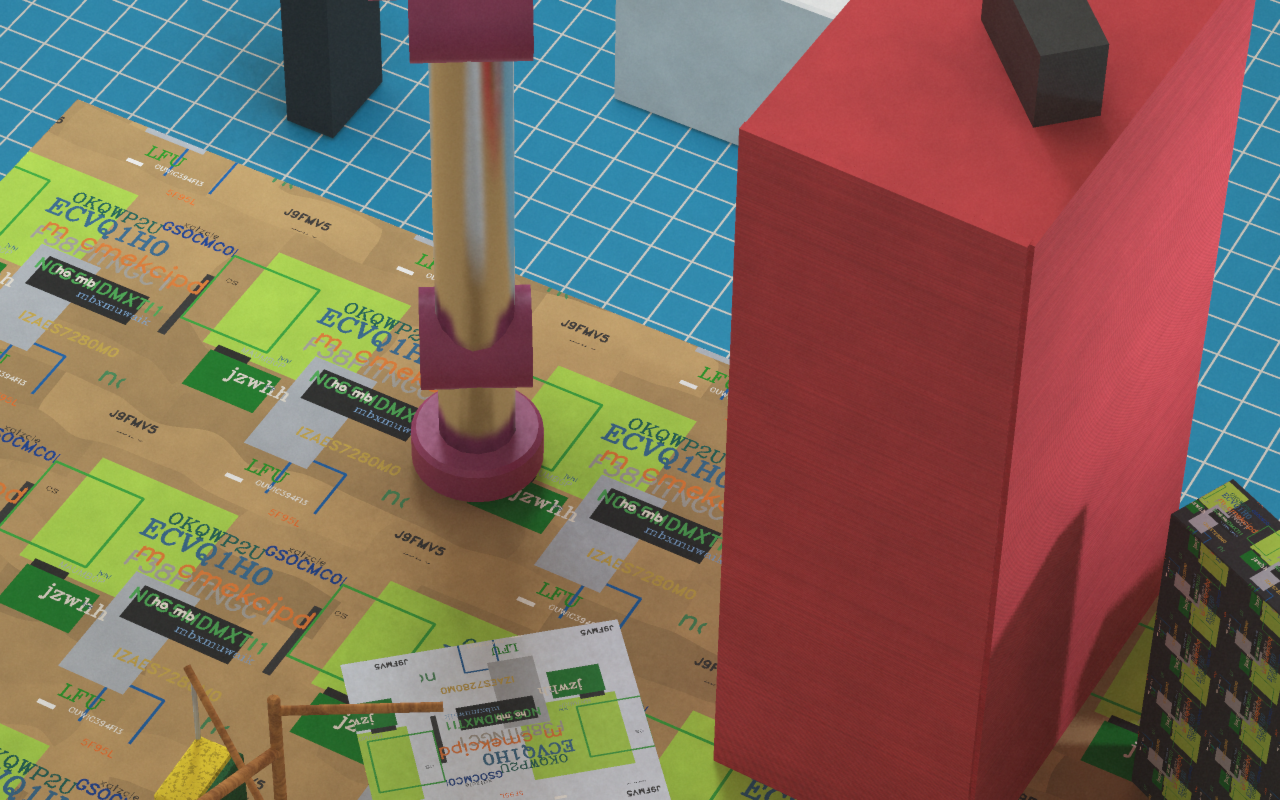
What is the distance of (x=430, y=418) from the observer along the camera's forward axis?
11.298 feet

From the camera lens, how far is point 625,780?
127.84 inches

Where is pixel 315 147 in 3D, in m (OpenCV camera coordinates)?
(-0.366, -0.285, 5.061)

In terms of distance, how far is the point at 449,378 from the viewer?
3.345 meters

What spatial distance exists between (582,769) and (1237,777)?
18.74 inches

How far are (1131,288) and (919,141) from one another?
24.4cm

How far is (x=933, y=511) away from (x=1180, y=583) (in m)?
0.224

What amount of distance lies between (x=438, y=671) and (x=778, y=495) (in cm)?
40.4

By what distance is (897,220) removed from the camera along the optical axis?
2782 mm

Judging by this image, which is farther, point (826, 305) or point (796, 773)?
point (796, 773)

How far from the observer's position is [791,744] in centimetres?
319.7

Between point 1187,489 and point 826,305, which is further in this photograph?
point 1187,489

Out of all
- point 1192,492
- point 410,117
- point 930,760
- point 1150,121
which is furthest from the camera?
point 410,117

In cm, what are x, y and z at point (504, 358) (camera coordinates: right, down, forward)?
(-10.1, -3.1, 333.5)

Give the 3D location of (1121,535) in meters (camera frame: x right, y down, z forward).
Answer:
(0.344, 0.097, 3.206)

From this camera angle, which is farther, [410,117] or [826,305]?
[410,117]

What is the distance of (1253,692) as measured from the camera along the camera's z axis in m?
3.053

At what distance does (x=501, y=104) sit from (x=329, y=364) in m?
0.485

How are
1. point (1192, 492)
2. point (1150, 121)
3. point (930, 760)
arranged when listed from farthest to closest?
1. point (1192, 492)
2. point (930, 760)
3. point (1150, 121)

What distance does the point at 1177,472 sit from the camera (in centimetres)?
328.0

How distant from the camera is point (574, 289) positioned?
193.36 inches

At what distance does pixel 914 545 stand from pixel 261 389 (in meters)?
0.723

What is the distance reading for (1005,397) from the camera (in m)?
2.835
